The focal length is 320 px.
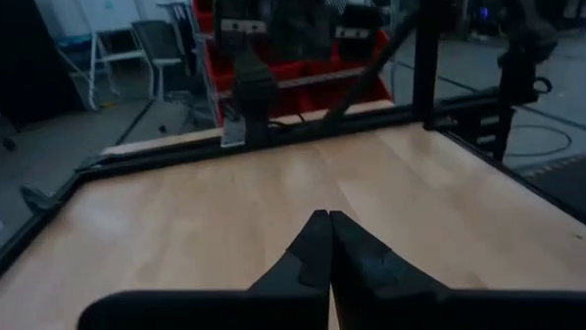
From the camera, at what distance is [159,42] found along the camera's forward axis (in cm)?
289.8

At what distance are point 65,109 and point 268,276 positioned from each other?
498.3cm

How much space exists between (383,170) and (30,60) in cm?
464.6

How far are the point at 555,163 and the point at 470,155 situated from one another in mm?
1762

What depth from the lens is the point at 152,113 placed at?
12.499ft

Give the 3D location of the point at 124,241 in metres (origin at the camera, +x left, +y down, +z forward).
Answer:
(0.238, 0.108, 0.451)

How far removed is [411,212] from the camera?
0.42 meters

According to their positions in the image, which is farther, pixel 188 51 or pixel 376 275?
pixel 188 51

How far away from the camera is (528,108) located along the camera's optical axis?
2.59m

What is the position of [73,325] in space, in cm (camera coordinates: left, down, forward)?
(23.1, 16.9, 33.3)

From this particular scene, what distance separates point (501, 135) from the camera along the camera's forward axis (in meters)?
0.72

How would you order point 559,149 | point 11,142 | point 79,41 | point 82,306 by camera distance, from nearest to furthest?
point 82,306 < point 559,149 < point 11,142 < point 79,41

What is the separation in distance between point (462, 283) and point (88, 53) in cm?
531.2

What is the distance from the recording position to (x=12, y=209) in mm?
2140

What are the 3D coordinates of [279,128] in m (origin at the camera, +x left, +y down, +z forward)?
(0.029, -0.079, 0.696)

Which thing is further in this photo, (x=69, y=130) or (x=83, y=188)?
(x=69, y=130)

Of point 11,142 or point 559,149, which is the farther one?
point 11,142

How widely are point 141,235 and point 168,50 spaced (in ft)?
9.30

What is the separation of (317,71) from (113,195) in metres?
1.61

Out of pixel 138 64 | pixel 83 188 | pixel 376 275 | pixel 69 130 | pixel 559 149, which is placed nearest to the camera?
pixel 376 275

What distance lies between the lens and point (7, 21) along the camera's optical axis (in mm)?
3518

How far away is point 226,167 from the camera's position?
61.5 cm

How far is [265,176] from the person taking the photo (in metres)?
0.56
